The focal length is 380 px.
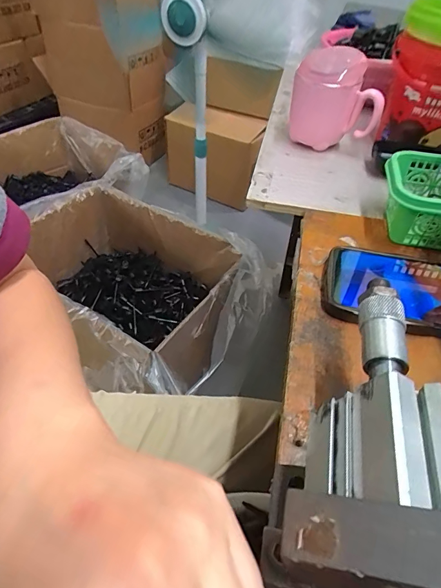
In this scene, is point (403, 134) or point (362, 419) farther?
point (403, 134)

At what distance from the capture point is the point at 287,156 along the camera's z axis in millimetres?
478

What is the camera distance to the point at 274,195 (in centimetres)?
41.3

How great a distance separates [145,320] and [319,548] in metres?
0.736

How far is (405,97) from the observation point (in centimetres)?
43.7

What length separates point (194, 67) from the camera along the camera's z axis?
98.3 cm

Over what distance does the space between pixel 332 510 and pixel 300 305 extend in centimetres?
19.9

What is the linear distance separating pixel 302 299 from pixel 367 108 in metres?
0.433

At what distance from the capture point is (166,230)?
84.9 cm

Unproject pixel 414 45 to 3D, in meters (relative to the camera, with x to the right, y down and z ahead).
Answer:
(0.218, -0.279, 0.423)

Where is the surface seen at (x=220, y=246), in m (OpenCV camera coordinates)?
(0.001, -0.098, 0.783)

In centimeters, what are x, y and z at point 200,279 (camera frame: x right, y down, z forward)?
(-4.8, -3.5, 89.9)

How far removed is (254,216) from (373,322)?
1447mm

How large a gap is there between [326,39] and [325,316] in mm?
528

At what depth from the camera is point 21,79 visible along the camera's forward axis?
2.032 metres

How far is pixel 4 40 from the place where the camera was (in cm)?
190.8

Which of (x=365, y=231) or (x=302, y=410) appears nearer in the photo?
(x=302, y=410)

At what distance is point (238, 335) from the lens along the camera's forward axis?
602mm

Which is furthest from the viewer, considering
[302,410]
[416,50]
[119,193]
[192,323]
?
[119,193]

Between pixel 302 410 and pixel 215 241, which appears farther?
pixel 215 241

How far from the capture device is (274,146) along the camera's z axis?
50.5 cm

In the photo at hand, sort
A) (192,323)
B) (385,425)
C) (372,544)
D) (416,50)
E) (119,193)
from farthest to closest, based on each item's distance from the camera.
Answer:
(119,193), (192,323), (416,50), (385,425), (372,544)

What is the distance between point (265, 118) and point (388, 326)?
4.891 feet
